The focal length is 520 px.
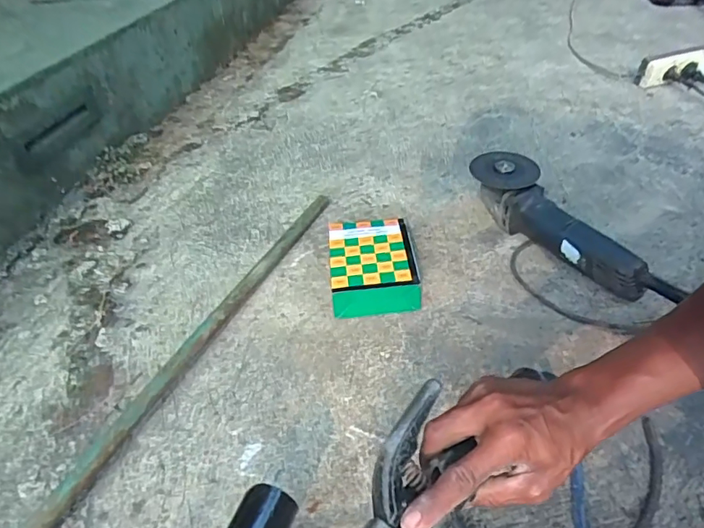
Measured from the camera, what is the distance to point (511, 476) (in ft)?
1.19

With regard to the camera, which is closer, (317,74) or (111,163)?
(111,163)

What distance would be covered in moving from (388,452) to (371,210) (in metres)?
0.57

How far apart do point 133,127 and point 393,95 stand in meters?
0.59

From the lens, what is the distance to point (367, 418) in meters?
0.55

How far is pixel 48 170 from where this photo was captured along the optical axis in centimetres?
90.9

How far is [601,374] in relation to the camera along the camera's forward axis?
0.39 meters

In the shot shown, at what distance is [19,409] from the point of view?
60.4 centimetres

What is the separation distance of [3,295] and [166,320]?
0.26 metres

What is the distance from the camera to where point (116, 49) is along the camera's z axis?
3.367 feet

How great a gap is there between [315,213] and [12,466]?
0.51 meters

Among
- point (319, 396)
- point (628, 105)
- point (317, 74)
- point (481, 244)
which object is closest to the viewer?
point (319, 396)

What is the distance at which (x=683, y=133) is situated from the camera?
40.08 inches

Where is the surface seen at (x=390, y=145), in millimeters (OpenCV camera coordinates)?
(79, -245, 1060)

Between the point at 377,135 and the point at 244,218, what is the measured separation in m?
0.37

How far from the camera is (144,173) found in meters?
1.01

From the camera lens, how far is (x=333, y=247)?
2.353ft

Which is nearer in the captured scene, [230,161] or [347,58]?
[230,161]

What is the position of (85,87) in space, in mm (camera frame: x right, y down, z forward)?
(-476, -316, 947)

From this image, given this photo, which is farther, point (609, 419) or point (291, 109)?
point (291, 109)

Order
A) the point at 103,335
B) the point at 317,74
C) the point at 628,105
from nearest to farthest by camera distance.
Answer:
the point at 103,335
the point at 628,105
the point at 317,74

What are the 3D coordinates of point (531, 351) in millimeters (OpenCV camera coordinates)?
(215, 104, 609)

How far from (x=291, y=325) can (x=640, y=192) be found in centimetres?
62.9
